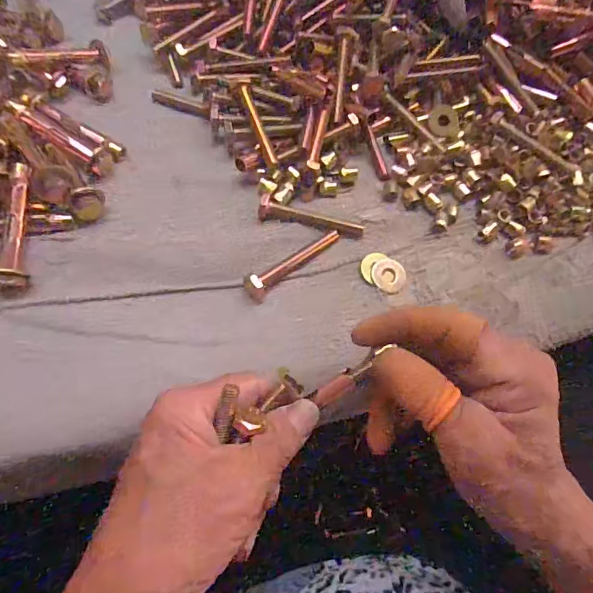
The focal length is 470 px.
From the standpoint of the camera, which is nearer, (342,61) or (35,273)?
(35,273)

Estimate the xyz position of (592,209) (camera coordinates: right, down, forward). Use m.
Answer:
(0.191, -0.056, 0.295)

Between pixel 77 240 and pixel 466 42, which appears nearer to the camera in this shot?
pixel 77 240

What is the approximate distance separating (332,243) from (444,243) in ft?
0.238

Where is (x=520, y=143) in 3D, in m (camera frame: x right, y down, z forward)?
(0.147, -0.100, 0.299)

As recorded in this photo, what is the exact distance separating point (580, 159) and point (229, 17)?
0.256m

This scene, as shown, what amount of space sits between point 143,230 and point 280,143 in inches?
3.94

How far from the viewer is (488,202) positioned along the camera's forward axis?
0.960 ft

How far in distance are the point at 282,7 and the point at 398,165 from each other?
0.135 metres

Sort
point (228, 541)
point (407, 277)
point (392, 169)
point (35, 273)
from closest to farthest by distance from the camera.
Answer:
point (228, 541) < point (35, 273) < point (407, 277) < point (392, 169)

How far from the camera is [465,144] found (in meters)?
0.300

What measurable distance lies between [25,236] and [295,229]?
0.144 meters

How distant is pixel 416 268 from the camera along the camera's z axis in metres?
0.278

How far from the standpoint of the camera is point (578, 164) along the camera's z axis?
0.992 ft

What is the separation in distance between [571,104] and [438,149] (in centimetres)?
10.7

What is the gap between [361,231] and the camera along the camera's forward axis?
27.8 cm

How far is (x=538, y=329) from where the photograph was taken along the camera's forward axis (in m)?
0.273

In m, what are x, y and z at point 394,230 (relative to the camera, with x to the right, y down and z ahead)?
(0.060, -0.041, 0.285)

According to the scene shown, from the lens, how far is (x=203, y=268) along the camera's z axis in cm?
25.6

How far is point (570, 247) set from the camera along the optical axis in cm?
29.1

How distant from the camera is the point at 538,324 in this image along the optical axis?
0.274m

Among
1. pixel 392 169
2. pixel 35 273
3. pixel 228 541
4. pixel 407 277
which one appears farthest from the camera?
pixel 392 169
